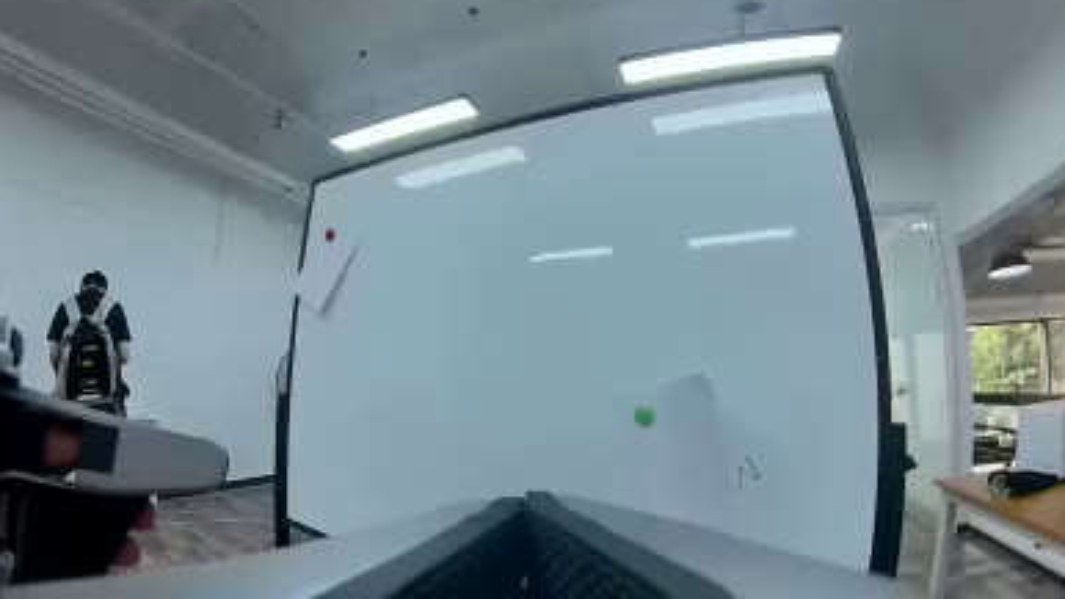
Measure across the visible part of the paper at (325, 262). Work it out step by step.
Actual span ≈ 17.8 cm
Edge pixels: (306, 305), (337, 236)
Span in pixels = √((337 − 306)² + (305 − 236)²) = 76 px
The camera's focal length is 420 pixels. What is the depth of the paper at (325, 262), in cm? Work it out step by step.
Distance = focal length × actual span ÷ span in pixels = 420 × 17.8 ÷ 76 = 98.4 cm
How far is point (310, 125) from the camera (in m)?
3.357
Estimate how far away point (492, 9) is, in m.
2.603
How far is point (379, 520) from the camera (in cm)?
73.8
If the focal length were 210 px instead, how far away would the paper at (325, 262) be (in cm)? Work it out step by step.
Distance = focal length × actual span ÷ span in pixels = 210 × 17.8 ÷ 76 = 49.2 cm
